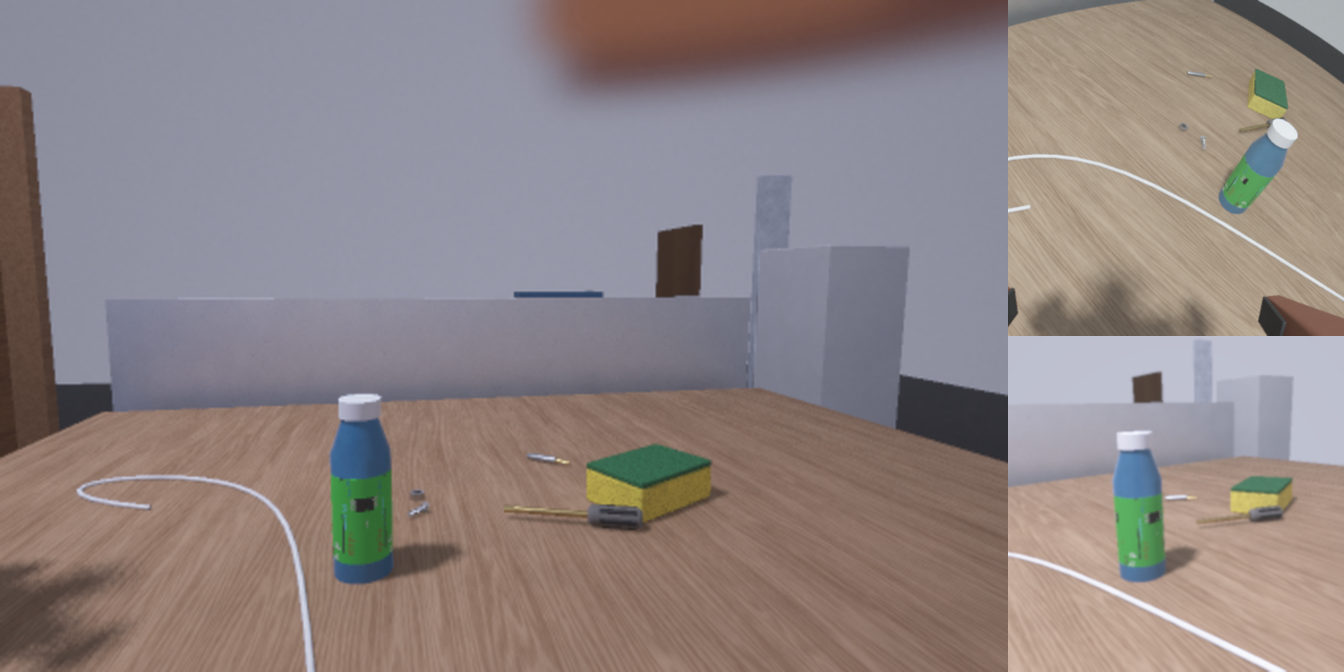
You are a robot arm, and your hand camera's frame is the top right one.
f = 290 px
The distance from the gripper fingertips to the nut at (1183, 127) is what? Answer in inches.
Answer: 14.2 inches
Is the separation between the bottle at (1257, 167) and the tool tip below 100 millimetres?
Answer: no
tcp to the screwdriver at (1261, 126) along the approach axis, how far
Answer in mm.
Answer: 375 millimetres
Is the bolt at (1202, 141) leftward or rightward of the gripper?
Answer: right
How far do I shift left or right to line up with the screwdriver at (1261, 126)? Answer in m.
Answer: right: 0.204 metres
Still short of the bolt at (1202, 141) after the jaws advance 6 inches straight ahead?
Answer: yes
